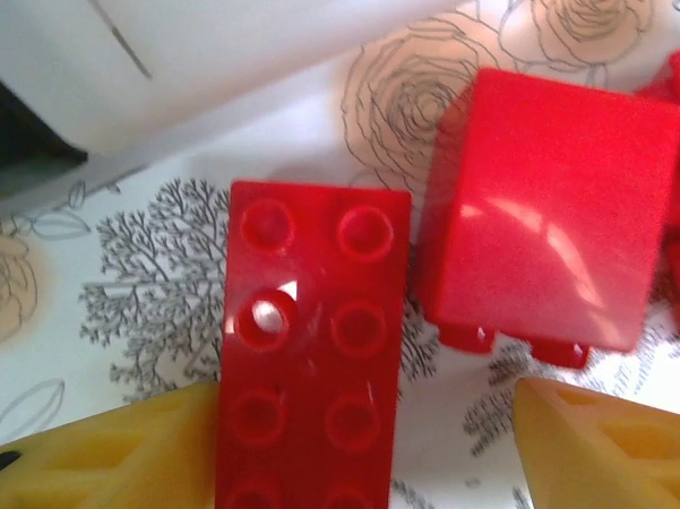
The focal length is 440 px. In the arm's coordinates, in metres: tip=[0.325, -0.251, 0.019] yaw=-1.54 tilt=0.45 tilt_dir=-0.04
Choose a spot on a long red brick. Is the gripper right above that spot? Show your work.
Long red brick: at (313, 341)
Going straight down, the gripper lands at: (372, 399)
Offset right in the picture ≈ -0.010 m
Offset up in the picture ≈ 0.016 m
Picture right, in the arm's axes = (cos(yaw), sin(yaw)) = (cos(-1.54), sin(-1.54)) = (0.031, -1.000)
Picture up, in the arm's axes = (-sin(yaw), cos(yaw)) = (1.000, 0.031)
Move = offset right × picture right + offset up × picture up = -0.010 × (0.031, -1.000) + 0.016 × (1.000, 0.031) = (0.016, 0.010) m
Target = tip + move = (0.325, -0.251) + (0.016, 0.010) = (0.341, -0.241) m
Distance to move = √(0.016² + 0.010²) = 0.019 m
Lined up (within 0.02 m)? 0.019 < 0.02, so yes
